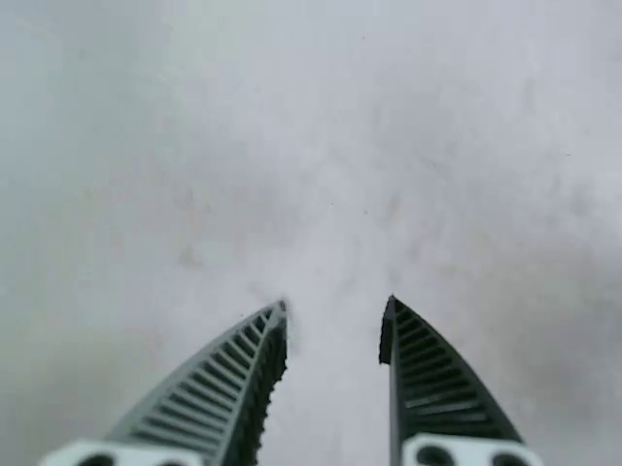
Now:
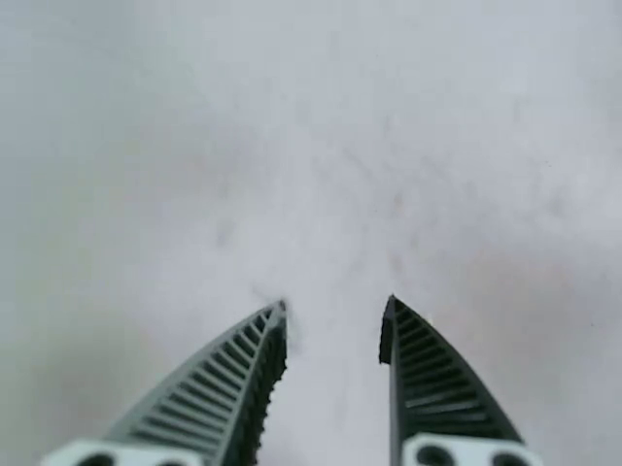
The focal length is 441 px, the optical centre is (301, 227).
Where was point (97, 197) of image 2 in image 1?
[41, 211]
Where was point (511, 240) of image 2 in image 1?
[534, 249]
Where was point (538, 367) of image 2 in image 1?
[572, 401]
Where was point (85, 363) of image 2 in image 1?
[30, 409]
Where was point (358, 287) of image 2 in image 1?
[352, 311]
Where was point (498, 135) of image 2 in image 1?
[513, 125]
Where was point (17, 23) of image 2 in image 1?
out of view
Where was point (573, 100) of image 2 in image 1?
[600, 82]
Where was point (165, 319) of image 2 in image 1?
[123, 355]
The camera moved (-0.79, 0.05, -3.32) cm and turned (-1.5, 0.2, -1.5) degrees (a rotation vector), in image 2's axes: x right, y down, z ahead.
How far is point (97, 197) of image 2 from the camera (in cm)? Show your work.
In image 1: (41, 211)
Lens distortion: small
Without the rotation = (41, 211) rotated by (1.5, -0.2, 1.5) degrees = (39, 193)
Disparity in x = 39 - 97 = -58 px
Pixels from centre = 39 - 301 = -262 px
Depth = (focal length × move right - pixels from centre × move ahead) / disparity = (441 × (-0.79) - (-262) × (-3.32)) / (-58) = (-348.39 - 869.84) / (-58) = -1218.23 / (-58) = 21.0 cm
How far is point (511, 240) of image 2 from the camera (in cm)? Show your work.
In image 1: (534, 249)
Lens distortion: small
Without the rotation = (534, 249) rotated by (1.5, -0.2, 1.5) degrees = (531, 243)
Disparity in x = 531 - 511 = 20 px
Pixels from centre = 531 - 301 = 230 px
Depth = (focal length × move right - pixels from centre × move ahead) / disparity = (441 × (-0.79) - 230 × (-3.32)) / 20 = (-348.39 - (-763.6)) / 20 = 415.21 / 20 = 20.8 cm
